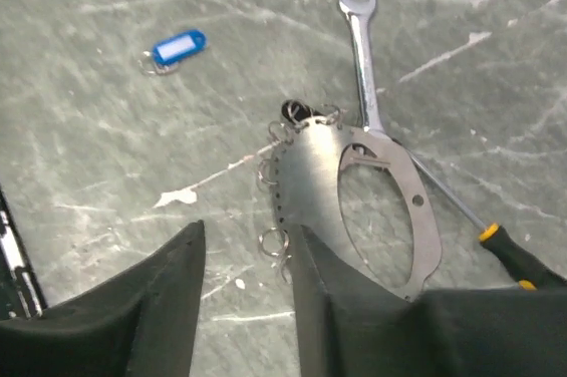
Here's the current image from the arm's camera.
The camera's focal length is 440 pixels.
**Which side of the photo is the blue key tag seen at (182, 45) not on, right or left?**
right

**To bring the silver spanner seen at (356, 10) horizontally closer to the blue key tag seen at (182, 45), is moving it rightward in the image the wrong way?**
yes

